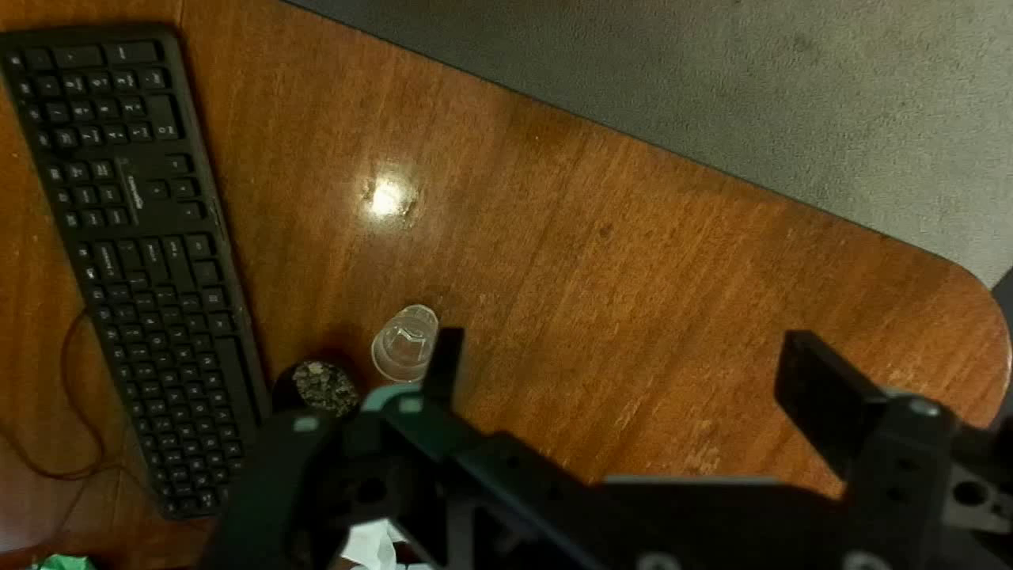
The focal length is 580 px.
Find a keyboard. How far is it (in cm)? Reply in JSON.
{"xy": [96, 77], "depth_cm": 43.5}
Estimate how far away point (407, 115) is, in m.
0.452
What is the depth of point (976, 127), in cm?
112.2
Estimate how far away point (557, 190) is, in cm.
46.7
